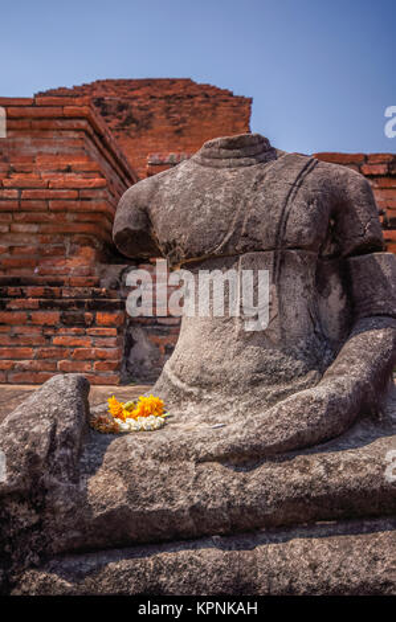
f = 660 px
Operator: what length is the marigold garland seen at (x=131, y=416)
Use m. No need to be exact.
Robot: About 0.2 metres, I think.
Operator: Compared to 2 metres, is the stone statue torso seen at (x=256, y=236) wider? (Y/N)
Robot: N
